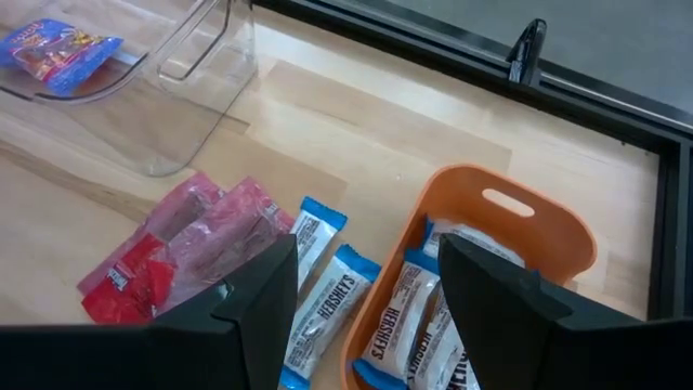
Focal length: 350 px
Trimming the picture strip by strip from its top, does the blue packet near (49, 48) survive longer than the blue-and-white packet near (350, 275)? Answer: no
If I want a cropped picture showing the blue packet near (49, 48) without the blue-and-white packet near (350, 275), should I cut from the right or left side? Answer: right
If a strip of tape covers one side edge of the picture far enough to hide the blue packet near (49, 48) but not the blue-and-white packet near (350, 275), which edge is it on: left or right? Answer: left
